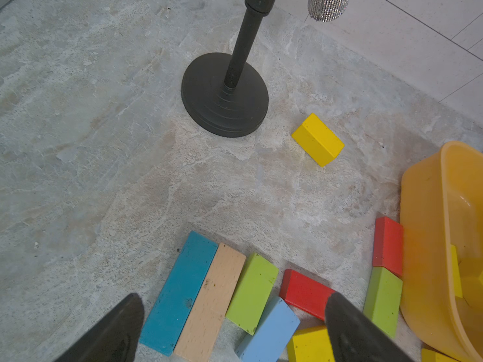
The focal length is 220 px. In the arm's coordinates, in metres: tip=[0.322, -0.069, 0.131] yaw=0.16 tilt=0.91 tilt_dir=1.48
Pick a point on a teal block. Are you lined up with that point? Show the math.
Teal block: at (169, 314)
Spot straight below the gripper: (199, 287)
Gap right in the picture: about -0.022 m
Gap up in the picture: about -0.018 m
Picture right, in the arm's axes = (cos(yaw), sin(yaw)) = (cos(0.16), sin(0.16)) = (0.987, 0.159)
Picture up, in the arm's axes = (-sin(yaw), cos(yaw)) = (-0.159, 0.987)
Move = gap right * picture right + gap up * picture up = -0.022 * (0.987, 0.159) + (-0.018) * (-0.159, 0.987) = (-0.019, -0.021) m
New position = tip + move = (0.322, -0.069) + (-0.019, -0.021) = (0.303, -0.090) m
Length of the move = sqrt((-0.019)^2 + (-0.021)^2) = 0.028 m
Lined up (within 0.02 m)? 0.028 >= 0.02, so no
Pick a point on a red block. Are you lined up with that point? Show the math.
Red block: at (303, 293)
Spot straight below the gripper: (199, 287)
Gap right in the picture: about 0.100 m
Gap up in the picture: about -0.007 m
Picture right, in the arm's axes = (cos(yaw), sin(yaw)) = (cos(0.16), sin(0.16)) = (0.987, 0.159)
Picture up, in the arm's axes = (-sin(yaw), cos(yaw)) = (-0.159, 0.987)
Move = gap right * picture right + gap up * picture up = 0.100 * (0.987, 0.159) + (-0.007) * (-0.159, 0.987) = (0.100, 0.009) m
New position = tip + move = (0.322, -0.069) + (0.100, 0.009) = (0.422, -0.060) m
Length of the move = sqrt(0.100^2 + 0.009^2) = 0.100 m
Lined up (within 0.02 m)? 0.100 >= 0.02, so no
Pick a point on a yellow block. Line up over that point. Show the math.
Yellow block: at (314, 136)
Spot straight below the gripper: (199, 287)
Gap right in the picture: about 0.127 m
Gap up in the picture: about 0.151 m
Picture right, in the arm's axes = (cos(yaw), sin(yaw)) = (cos(0.16), sin(0.16)) = (0.987, 0.159)
Picture up, in the arm's axes = (-sin(yaw), cos(yaw)) = (-0.159, 0.987)
Move = gap right * picture right + gap up * picture up = 0.127 * (0.987, 0.159) + 0.151 * (-0.159, 0.987) = (0.101, 0.169) m
New position = tip + move = (0.322, -0.069) + (0.101, 0.169) = (0.423, 0.100) m
Length of the move = sqrt(0.101^2 + 0.169^2) = 0.197 m
Lined up before the move (within 0.02 m)? 0.197 >= 0.02, so no
